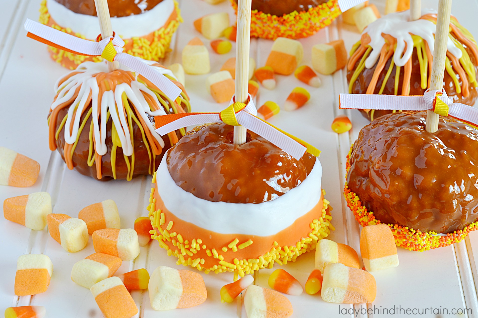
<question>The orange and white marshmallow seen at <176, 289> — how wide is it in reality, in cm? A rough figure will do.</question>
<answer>2 cm</answer>
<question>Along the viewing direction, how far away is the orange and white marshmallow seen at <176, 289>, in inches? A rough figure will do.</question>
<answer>15 in</answer>
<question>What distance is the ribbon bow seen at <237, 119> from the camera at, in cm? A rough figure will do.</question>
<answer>37 cm</answer>
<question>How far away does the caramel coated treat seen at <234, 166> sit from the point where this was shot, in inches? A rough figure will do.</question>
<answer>15 in</answer>
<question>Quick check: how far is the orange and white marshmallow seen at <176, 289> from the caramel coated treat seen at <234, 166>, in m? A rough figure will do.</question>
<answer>0.06 m</answer>
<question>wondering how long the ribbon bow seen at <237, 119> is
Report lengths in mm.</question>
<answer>76 mm</answer>
